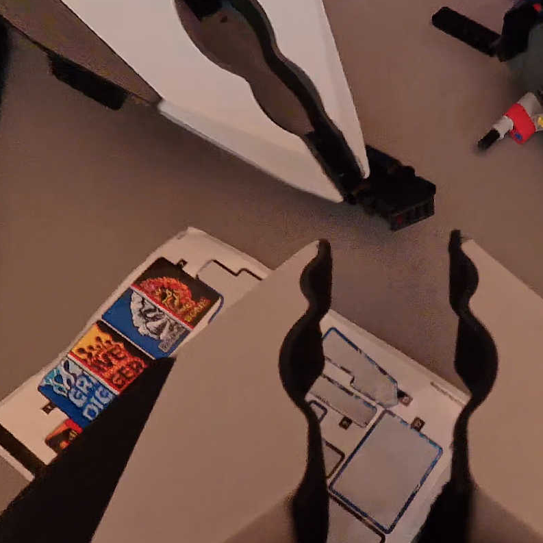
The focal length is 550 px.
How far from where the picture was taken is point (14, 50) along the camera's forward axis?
32.9 centimetres

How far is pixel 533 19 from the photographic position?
0.639ft

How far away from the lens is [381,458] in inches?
6.95

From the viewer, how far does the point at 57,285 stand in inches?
9.68

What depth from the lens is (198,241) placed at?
0.240 m

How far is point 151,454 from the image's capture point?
3.13 inches

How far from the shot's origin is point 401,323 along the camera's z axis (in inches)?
7.85

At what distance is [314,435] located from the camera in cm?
7.9

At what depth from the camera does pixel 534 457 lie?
0.222 feet
